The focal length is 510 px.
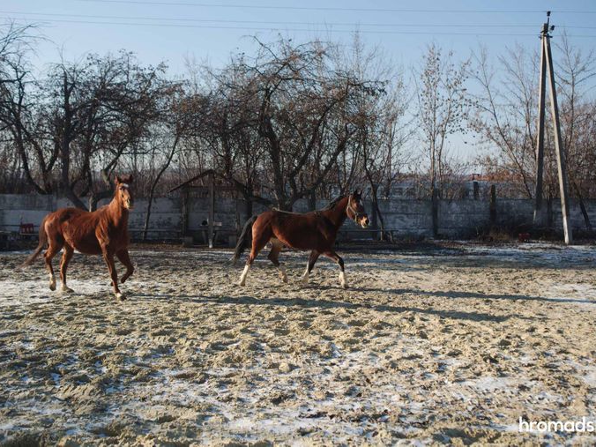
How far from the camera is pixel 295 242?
9.18 metres

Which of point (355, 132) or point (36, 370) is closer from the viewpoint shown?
point (36, 370)

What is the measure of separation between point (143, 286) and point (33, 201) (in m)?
12.7

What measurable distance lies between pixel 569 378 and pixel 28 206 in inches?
761

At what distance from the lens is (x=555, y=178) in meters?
24.6

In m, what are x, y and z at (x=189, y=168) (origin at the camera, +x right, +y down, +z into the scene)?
(-5.35, -2.68, 25.07)

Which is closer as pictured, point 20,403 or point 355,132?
point 20,403

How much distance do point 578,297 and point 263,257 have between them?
788cm

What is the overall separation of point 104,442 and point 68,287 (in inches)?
230

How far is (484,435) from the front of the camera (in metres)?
3.31

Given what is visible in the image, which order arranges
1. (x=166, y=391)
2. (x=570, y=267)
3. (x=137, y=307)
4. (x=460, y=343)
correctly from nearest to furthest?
(x=166, y=391), (x=460, y=343), (x=137, y=307), (x=570, y=267)

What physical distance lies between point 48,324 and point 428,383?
438 cm

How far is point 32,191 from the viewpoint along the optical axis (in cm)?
2230

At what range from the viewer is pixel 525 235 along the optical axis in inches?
778

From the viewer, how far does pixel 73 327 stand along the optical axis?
583cm

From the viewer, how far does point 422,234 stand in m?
20.7

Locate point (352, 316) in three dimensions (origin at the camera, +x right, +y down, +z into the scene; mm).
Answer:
(707, 1222, 6716)

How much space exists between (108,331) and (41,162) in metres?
15.0

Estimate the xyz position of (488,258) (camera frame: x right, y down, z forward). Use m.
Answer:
(5.21, 0.96, 14.09)

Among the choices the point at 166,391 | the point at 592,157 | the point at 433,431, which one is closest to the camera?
the point at 433,431

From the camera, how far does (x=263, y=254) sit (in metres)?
14.7

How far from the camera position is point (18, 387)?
3938mm
